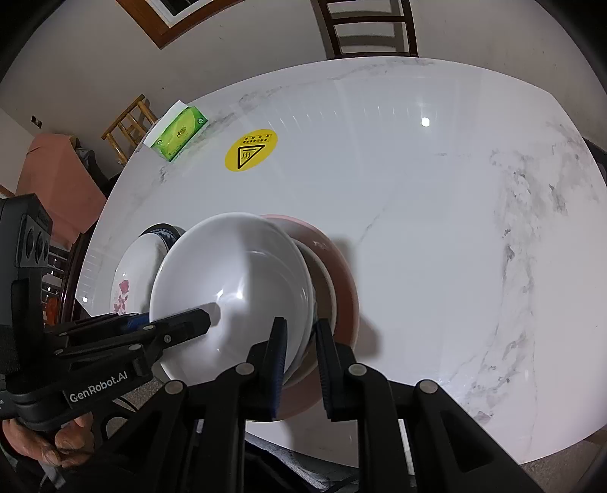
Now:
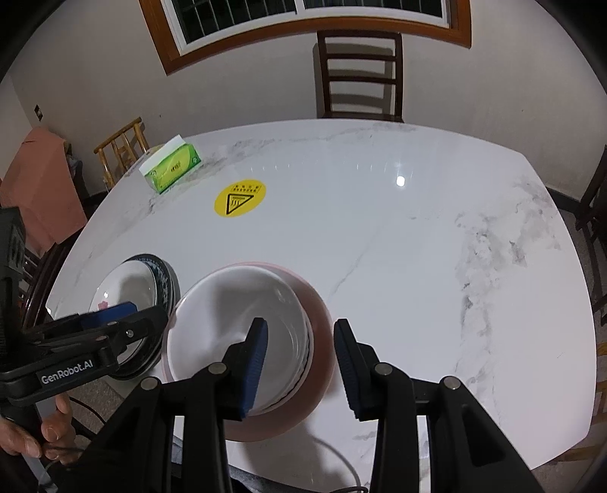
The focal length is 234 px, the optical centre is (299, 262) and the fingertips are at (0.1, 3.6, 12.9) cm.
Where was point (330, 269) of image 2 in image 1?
[351, 220]
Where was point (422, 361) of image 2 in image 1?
[459, 323]
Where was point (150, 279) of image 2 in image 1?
[164, 249]
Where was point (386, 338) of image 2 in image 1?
[417, 297]
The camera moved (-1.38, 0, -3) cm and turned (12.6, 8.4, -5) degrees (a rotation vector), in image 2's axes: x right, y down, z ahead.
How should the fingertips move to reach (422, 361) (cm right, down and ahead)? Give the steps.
Same point in image 1: (459, 323)
Lens distortion: too large to triangulate
Depth by eye ≈ 20.2 cm
Right of the camera ≈ 12.8 cm
Down from the camera ≈ 10.3 cm
Offset = (right, down, depth) - fingertips = (12.8, 10.3, 20.2) - (0.1, 3.6, 12.9) = (12.7, 6.7, 7.3) cm
Is that point where the fingertips would close? no
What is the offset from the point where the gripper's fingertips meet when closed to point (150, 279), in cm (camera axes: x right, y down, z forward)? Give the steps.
Same point in image 1: (164, 249)
Lens distortion: too large to triangulate
Depth by eye ≈ 27.8 cm
Right of the camera ≈ -20.9 cm
Down from the camera ≈ 2.3 cm
Offset = (right, down, depth) - fingertips = (-20.9, 2.3, 27.8) - (0.1, 3.6, 12.9) = (-21.0, -1.3, 14.9) cm
Is that point where the fingertips would close? no
